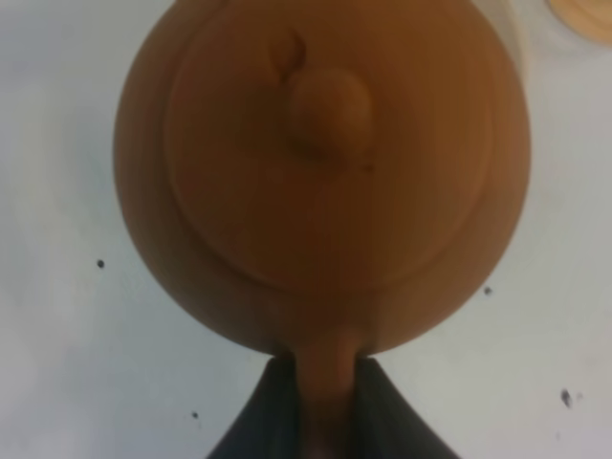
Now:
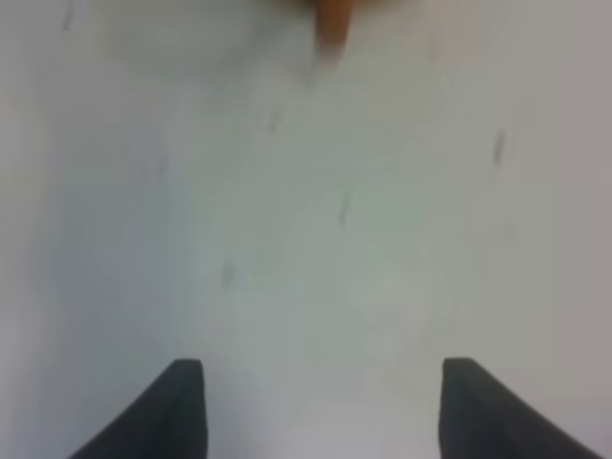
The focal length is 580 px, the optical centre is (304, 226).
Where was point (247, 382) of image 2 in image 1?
out of view
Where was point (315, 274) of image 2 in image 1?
out of view
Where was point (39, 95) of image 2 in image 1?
[80, 312]
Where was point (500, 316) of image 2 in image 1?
out of view
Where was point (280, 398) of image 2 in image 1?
out of view
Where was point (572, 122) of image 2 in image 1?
out of view
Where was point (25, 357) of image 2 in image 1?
out of view
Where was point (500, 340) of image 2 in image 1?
out of view
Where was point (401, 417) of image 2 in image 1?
out of view
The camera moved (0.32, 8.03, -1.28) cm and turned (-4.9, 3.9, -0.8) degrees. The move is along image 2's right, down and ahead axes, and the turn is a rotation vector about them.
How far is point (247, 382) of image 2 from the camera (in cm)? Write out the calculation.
Same point in image 1: out of view, so can't triangulate
Depth ≈ 32.9 cm
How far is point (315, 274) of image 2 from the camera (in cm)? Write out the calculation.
Same point in image 1: out of view, so can't triangulate
Depth ≈ 30.9 cm
